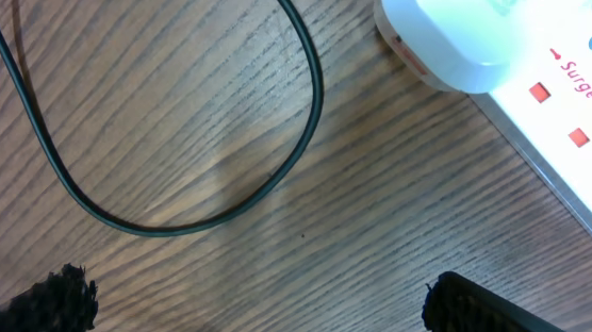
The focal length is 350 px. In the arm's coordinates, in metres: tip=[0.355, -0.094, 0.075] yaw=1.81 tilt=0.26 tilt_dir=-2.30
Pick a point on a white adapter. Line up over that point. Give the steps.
White adapter: at (499, 35)
Where the gripper would land: (293, 196)
Offset right in the image ≈ 0.061 m
Offset up in the image ≈ 0.068 m
Image right, in the arm's axes = (cos(yaw), sin(yaw)) = (cos(1.81), sin(1.81)) = (-0.237, 0.972)
Image up, in the arm's axes = (-sin(yaw), cos(yaw)) = (-0.972, -0.237)
Move = offset right × image right + offset up × image up = 0.061 × (-0.237, 0.972) + 0.068 × (-0.972, -0.237) = (-0.081, 0.043) m
Goal = tip + move = (0.355, -0.094) + (-0.081, 0.043) = (0.274, -0.051) m
Length of the move = √((-0.081)² + 0.043²) = 0.092 m
Lined up before the move (within 0.02 m)? 0.092 ≥ 0.02, so no
